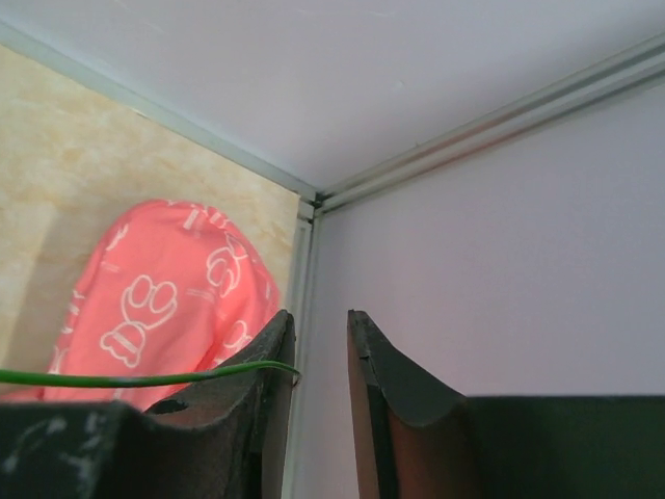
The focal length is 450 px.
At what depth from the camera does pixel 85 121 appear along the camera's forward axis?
0.457m

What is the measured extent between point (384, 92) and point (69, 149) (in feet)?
1.082

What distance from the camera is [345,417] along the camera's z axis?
0.550m

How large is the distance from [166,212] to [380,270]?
30.3 cm

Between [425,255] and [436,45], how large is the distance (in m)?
0.232

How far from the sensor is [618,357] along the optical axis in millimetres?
363

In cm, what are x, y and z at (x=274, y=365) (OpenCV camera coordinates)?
(-1.4, 2.7, 10.5)

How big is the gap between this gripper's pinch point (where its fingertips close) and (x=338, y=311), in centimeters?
47.9

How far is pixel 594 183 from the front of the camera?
16.50 inches

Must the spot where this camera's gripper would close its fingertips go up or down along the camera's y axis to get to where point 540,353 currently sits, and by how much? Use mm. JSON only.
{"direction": "down", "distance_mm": 74}

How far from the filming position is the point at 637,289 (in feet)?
1.206

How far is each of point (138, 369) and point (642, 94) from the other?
492mm

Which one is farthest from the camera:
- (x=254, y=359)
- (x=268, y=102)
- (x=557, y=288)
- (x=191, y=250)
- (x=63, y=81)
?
(x=268, y=102)

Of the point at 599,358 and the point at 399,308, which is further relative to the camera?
the point at 399,308

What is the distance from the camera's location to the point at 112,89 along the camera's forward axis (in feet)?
1.606

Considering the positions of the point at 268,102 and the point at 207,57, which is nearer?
the point at 207,57

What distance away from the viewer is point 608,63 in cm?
41.7

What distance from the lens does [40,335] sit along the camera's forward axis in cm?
38.9

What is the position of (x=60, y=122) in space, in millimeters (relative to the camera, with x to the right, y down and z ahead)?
(-267, -125, 440)

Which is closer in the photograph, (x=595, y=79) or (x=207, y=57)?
(x=595, y=79)

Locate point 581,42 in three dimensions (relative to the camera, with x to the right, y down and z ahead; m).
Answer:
(0.229, -0.190, 0.410)

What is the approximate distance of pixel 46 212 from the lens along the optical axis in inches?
16.29

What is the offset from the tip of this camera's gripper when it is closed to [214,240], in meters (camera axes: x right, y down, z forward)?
(-0.096, -0.029, 0.229)

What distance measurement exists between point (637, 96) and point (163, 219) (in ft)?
1.439

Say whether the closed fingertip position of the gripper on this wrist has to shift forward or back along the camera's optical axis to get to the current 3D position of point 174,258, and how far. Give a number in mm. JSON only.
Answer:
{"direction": "forward", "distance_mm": 207}

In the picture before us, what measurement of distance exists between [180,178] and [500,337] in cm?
38.8

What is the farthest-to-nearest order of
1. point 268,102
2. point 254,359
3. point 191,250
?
1. point 268,102
2. point 191,250
3. point 254,359
